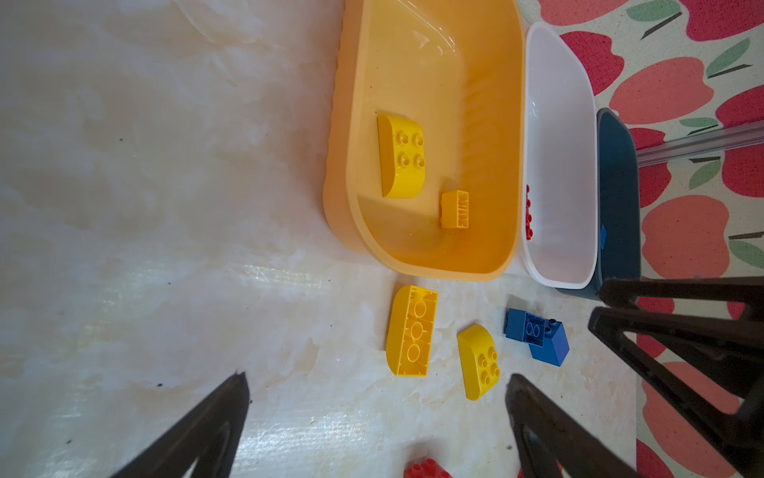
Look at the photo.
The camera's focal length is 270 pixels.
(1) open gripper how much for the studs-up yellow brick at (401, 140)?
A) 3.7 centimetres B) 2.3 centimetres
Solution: A)
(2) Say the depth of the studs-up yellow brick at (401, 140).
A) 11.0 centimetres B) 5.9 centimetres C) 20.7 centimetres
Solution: C)
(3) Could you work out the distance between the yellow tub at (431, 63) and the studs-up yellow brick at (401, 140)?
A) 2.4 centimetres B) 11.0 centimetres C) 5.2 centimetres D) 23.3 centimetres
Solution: B)
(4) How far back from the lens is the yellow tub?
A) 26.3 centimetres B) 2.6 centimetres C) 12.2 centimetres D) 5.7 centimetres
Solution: A)
